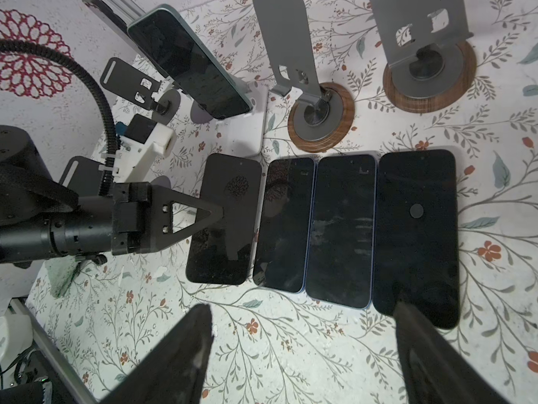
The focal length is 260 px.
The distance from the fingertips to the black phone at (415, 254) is 17.4 cm.
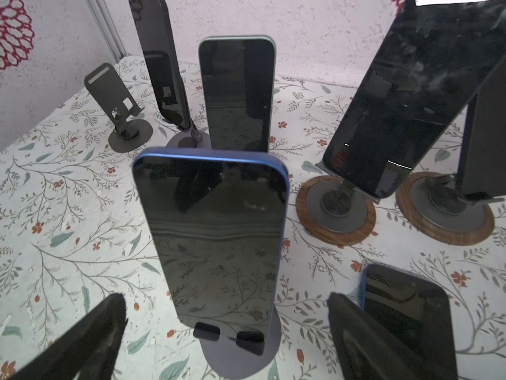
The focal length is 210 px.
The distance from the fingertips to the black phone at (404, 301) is 20.8 cm.
